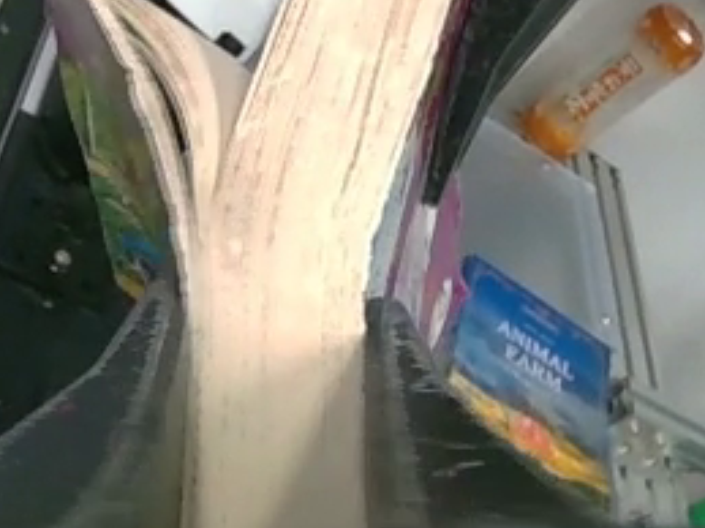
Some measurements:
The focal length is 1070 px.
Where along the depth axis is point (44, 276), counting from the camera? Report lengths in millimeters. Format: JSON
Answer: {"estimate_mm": 577}
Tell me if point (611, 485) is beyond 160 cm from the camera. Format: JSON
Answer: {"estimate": false}
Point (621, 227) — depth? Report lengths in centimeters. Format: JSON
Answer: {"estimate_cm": 104.4}
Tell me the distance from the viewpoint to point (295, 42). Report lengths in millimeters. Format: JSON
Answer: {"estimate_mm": 156}
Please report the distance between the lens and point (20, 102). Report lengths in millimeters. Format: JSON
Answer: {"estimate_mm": 635}
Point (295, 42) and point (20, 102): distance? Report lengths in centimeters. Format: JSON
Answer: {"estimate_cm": 52.0}
